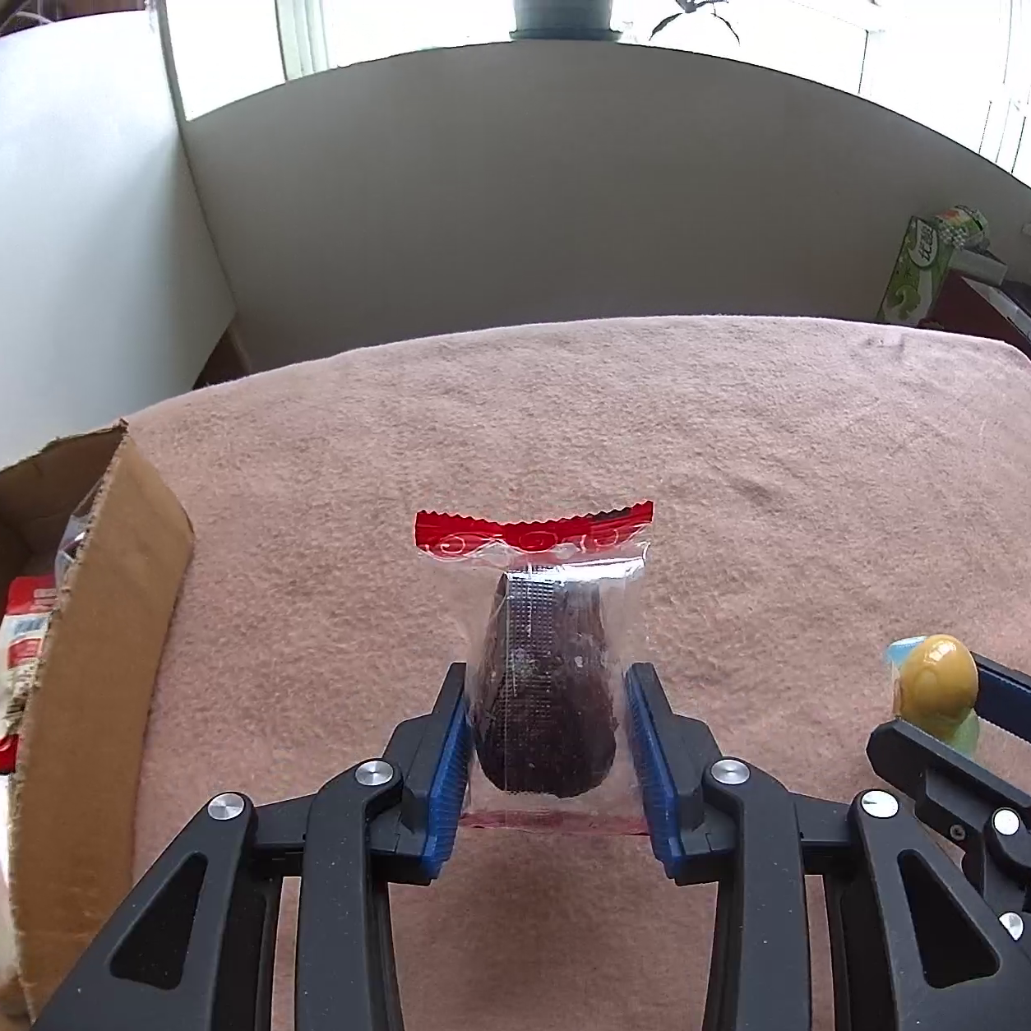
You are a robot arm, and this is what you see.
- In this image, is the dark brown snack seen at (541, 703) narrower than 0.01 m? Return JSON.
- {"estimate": false}
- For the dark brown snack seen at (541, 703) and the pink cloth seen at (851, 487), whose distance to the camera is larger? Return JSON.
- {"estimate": "pink cloth"}
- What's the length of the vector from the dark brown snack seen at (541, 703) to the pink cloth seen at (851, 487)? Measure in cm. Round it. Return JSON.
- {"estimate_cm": 18}
